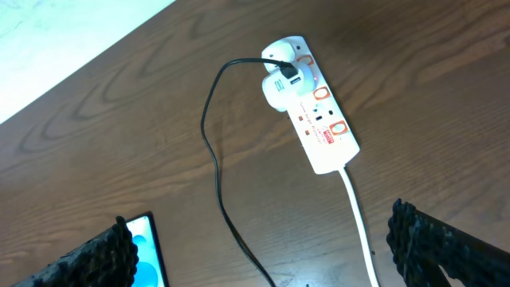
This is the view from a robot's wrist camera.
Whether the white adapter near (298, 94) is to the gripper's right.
Yes
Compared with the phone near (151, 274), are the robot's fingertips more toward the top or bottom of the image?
The robot's fingertips are closer to the top edge than the phone near (151, 274).
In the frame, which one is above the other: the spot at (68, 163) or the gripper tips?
In the frame, the spot at (68, 163) is above the gripper tips.
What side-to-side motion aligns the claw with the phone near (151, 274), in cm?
17.3 cm left or so.
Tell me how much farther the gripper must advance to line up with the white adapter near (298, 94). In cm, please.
25.8 cm in the pointing direction.
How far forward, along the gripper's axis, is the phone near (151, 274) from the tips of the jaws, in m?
That'd be 0.232 m.
